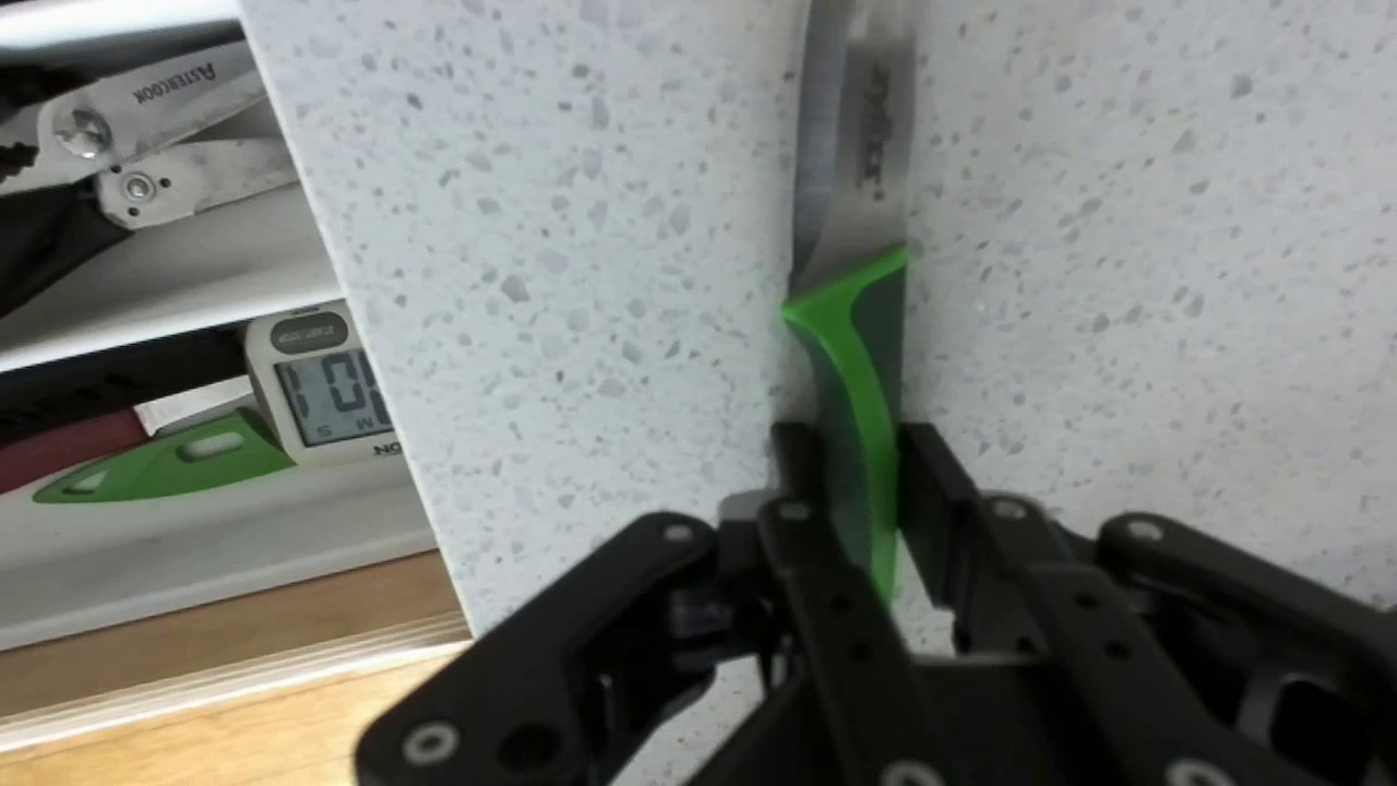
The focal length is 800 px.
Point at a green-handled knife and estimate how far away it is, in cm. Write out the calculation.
Location: (842, 312)
Opposite edges: (790, 295), (904, 300)
Size in the image = √((904 - 790)² + (300 - 295)²) = 114 px
True size ≈ 2.1 cm
Depth = focal length × true size / size in the image = 800 × 2.1 / 114 = 14.7 cm
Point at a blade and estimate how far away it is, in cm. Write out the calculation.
Location: (860, 50)
Opposite edges: (798, 143), (909, 149)
Size in the image = √((909 - 798)² + (149 - 143)²) = 111 px
True size ≈ 2.1 cm
Depth = focal length × true size / size in the image = 800 × 2.1 / 111 = 15.1 cm
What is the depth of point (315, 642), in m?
0.257
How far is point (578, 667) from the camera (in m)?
0.093
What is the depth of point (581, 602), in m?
0.104
